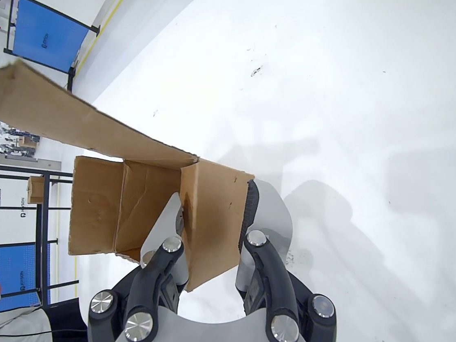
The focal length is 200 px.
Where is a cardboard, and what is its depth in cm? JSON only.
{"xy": [34, 186], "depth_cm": 107.1}
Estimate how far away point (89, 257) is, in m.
0.487
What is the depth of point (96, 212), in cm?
16.0
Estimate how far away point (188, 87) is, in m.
0.260
